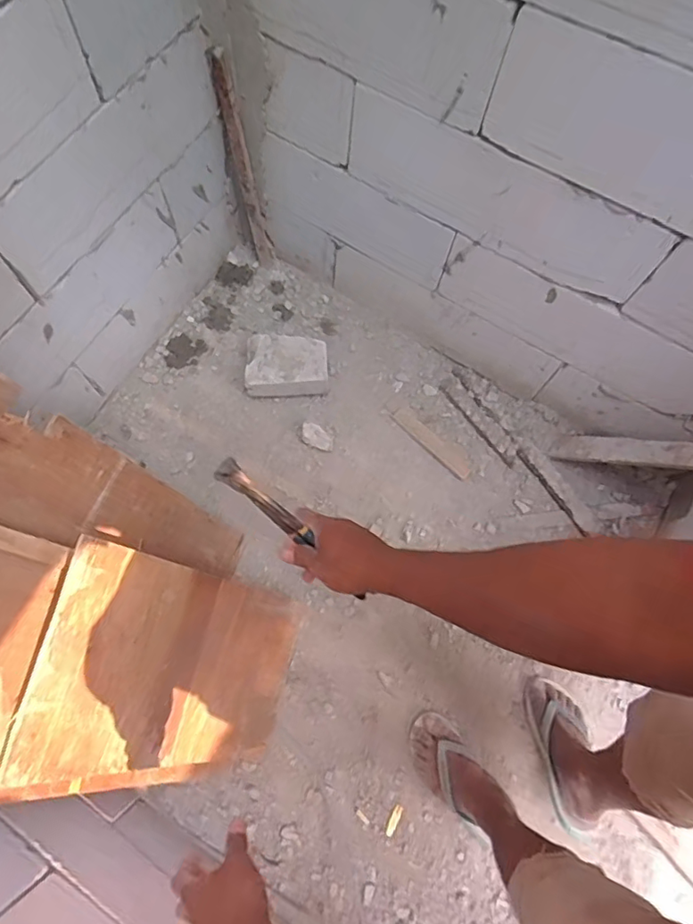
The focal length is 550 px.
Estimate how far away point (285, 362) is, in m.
1.341
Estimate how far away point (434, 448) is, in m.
1.389
